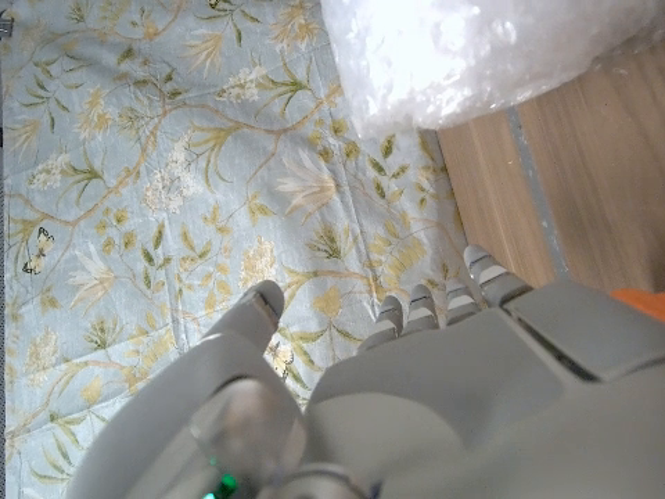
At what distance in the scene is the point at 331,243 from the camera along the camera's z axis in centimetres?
48.0

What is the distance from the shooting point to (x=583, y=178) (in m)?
0.164

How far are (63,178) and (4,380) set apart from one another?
0.353m

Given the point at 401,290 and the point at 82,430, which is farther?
the point at 82,430

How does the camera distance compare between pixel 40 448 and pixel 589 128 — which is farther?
pixel 40 448

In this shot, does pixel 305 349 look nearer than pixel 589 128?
No

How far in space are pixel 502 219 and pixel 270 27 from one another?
1.830 ft

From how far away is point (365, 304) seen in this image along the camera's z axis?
449mm

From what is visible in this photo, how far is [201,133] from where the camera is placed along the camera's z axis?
591mm

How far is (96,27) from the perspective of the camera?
0.748 meters

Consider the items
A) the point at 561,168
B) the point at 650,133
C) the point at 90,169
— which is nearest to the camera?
the point at 650,133

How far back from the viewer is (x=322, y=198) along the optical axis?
1.656 feet

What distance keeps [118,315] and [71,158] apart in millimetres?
327

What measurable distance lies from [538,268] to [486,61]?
0.738 feet

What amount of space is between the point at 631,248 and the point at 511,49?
0.134m

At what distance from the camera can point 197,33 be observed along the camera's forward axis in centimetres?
66.4

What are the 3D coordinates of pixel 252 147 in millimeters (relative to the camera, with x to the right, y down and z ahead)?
(-133, -161, 558)

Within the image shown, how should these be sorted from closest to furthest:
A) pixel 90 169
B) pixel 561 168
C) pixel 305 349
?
pixel 561 168
pixel 305 349
pixel 90 169

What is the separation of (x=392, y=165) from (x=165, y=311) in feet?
1.453

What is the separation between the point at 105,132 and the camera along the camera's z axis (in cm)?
66.8

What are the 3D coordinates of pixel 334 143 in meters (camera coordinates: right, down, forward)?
(0.007, -0.166, 0.535)

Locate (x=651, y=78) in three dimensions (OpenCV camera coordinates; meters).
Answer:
(0.129, -0.064, 0.111)

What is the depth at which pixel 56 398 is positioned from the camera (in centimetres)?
58.1
